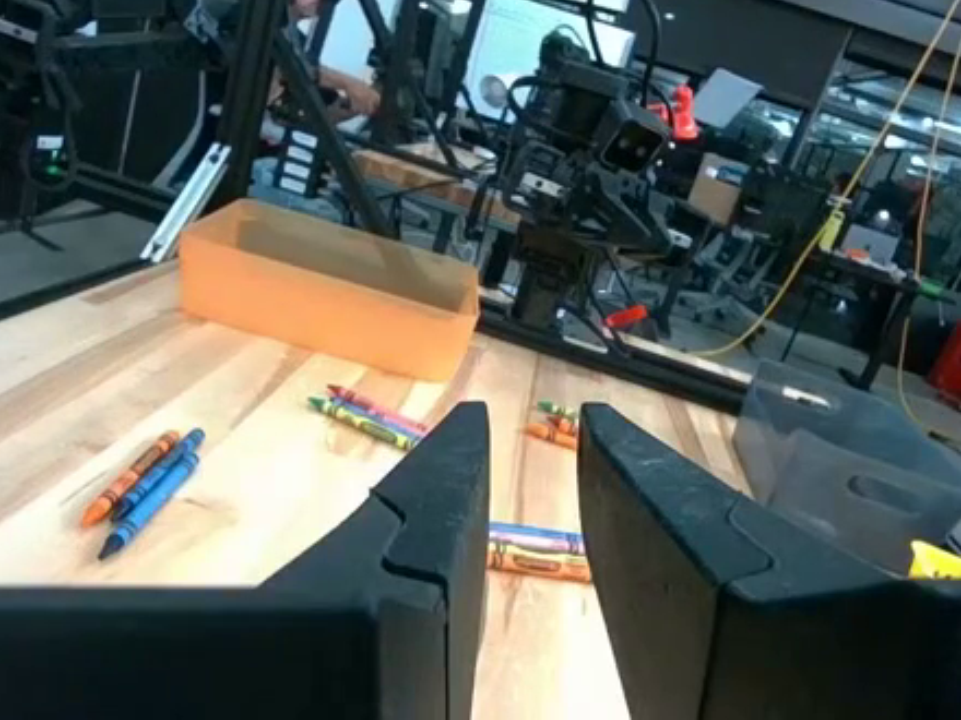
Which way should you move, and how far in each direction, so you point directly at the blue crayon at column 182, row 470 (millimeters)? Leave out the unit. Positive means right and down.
[-176, 152]
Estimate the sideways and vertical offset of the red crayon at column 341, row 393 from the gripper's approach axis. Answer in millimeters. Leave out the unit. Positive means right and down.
[-118, 175]
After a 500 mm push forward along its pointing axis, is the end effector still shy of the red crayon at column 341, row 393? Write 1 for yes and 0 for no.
0
